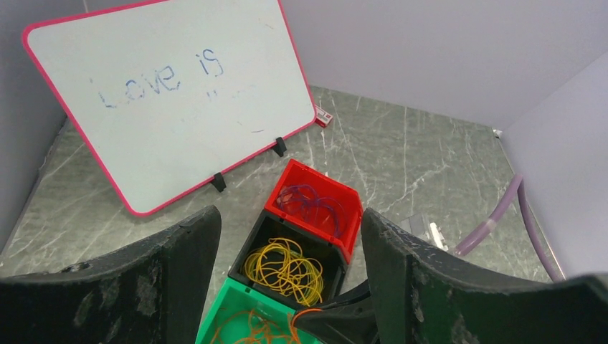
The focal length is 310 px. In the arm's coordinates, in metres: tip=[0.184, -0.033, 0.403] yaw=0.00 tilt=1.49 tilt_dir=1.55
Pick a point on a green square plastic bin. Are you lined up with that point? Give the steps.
Green square plastic bin: at (239, 299)
Going straight down, the gripper lands at: (214, 326)
Gap right in the image ~ 0.028 m
Gap up in the image ~ 0.033 m
Image right, in the arm's axes = (cos(yaw), sin(yaw)) = (cos(0.00), sin(0.00)) = (1.000, 0.000)
Image up, in the arm's axes = (-sin(yaw), cos(yaw)) = (0.000, 1.000)
Move = gap right * image right + gap up * image up = 0.028 * (1.000, 0.000) + 0.033 * (0.000, 1.000) = (0.028, 0.033) m
Goal = tip + move = (0.184, -0.033) + (0.028, 0.033) = (0.212, 0.000) m
Distance to move = sqrt(0.028**2 + 0.033**2) = 0.043 m
Lined up (within 0.02 m)? 0.043 >= 0.02, so no
